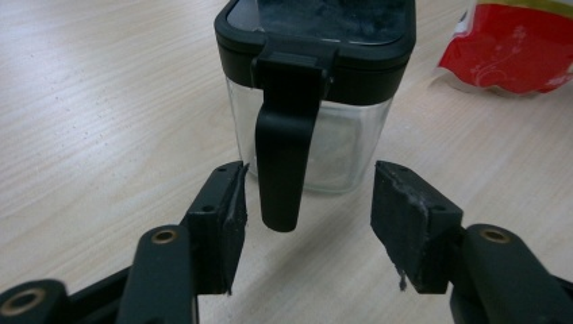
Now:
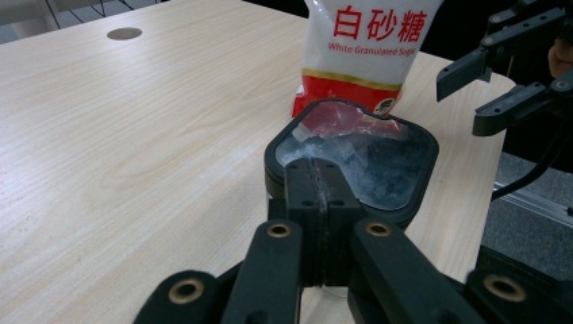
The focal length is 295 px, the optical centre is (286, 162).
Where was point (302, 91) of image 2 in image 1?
[465, 28]
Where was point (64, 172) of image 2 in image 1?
[170, 104]
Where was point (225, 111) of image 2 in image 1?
hidden
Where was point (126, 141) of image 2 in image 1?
hidden
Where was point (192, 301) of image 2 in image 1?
on the gripper
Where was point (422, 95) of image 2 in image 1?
out of view
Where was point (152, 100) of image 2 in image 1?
hidden
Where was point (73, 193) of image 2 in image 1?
[181, 128]
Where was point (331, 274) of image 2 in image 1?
on the gripper
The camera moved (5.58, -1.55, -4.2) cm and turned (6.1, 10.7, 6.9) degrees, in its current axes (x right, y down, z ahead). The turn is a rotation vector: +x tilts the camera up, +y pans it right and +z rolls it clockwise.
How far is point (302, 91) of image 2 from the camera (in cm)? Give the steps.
Same point in image 1: (465, 28)
Lens distortion: small
Corrected for the turn = (465, 28) rotated by (-6.1, -10.7, -6.9) degrees = (378, 59)
Disparity in x = 378 − 302 = 76 px
Pixels from centre = 378 − 286 = 92 px
Depth = (focal length × move right − pixels from centre × move ahead) / disparity = (295 × 5.58 − 92 × (-4.2)) / 76 = (1646.1 − (-386.4)) / 76 = 2032.5 / 76 = 26.7 cm
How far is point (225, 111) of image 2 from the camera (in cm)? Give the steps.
Same point in image 1: hidden, so can't triangulate
Depth by eye ≈ 30.6 cm
